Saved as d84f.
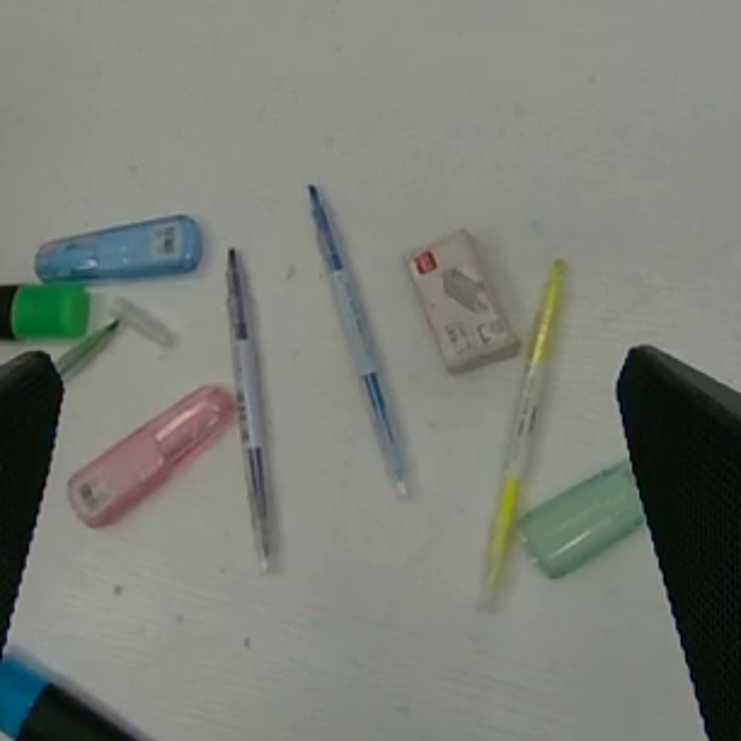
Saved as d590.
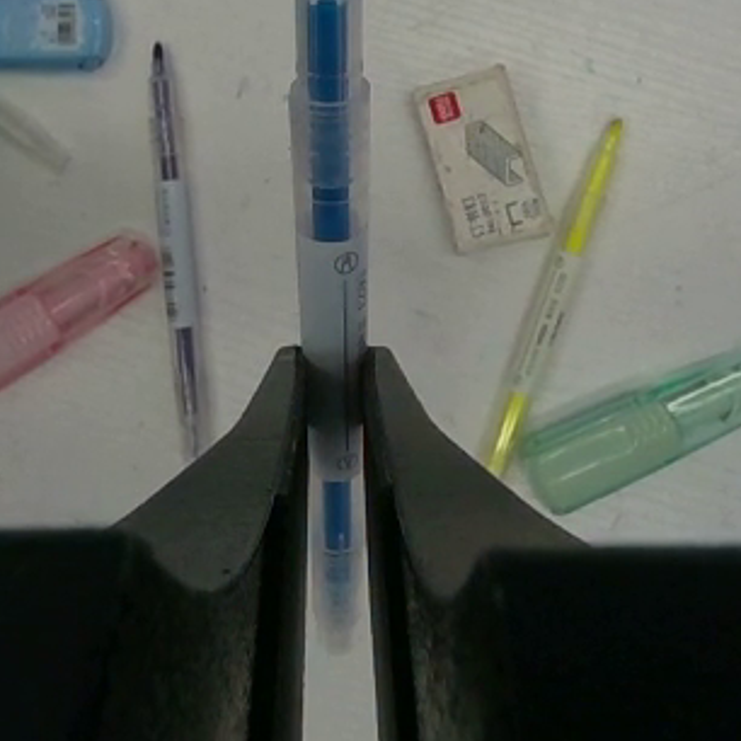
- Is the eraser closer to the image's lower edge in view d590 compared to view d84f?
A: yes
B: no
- B
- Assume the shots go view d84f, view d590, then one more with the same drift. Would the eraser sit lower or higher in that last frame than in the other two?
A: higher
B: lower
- A
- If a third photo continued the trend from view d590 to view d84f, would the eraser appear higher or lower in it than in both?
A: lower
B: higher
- A
